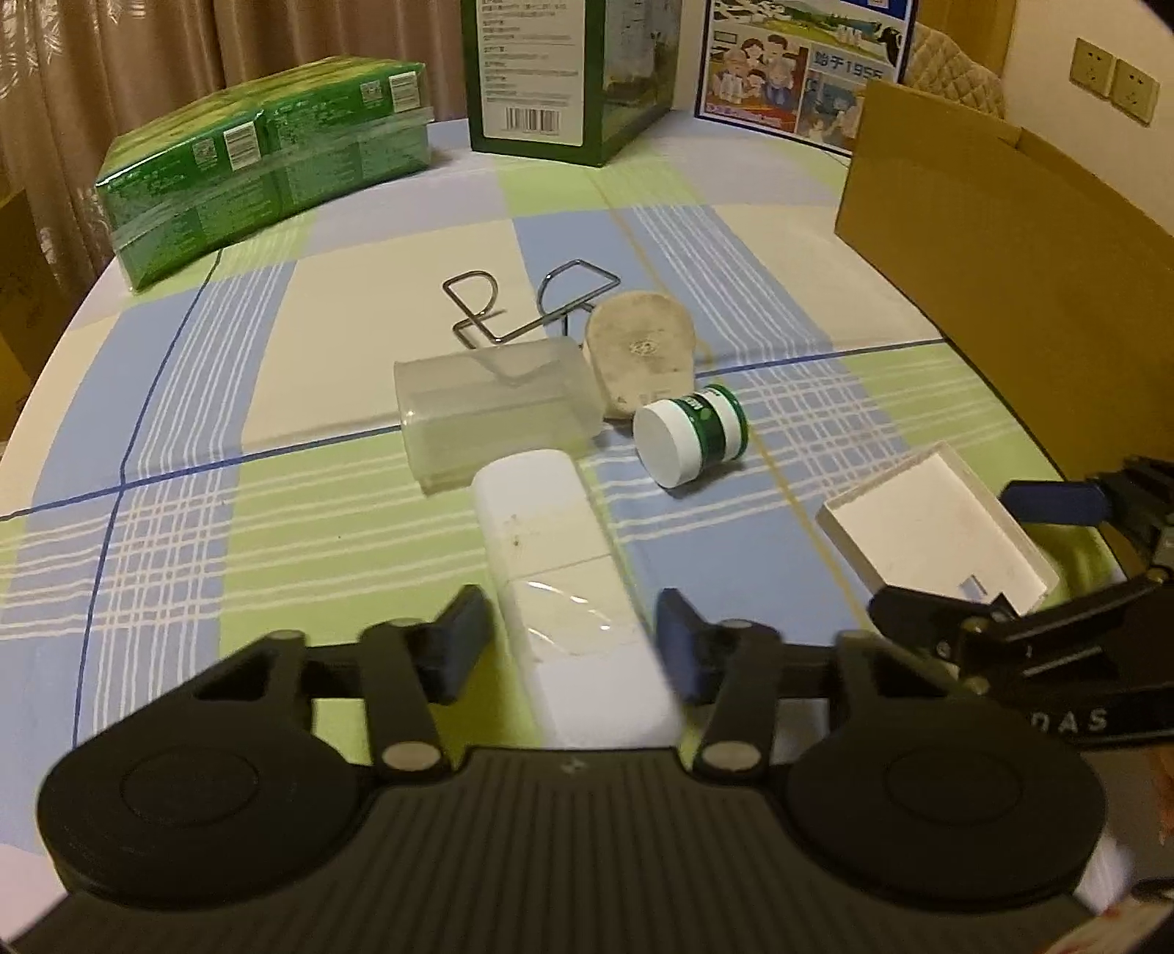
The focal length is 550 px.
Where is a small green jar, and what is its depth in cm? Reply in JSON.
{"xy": [693, 432], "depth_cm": 18.6}
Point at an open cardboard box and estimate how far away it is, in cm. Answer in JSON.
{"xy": [1012, 271], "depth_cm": 21.0}
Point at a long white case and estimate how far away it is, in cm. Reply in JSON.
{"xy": [564, 580], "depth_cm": 15.4}
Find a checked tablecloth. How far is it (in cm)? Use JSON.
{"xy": [293, 514], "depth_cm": 19.2}
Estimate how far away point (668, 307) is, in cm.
21.2
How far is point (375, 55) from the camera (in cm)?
97.4
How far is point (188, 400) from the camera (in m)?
0.23
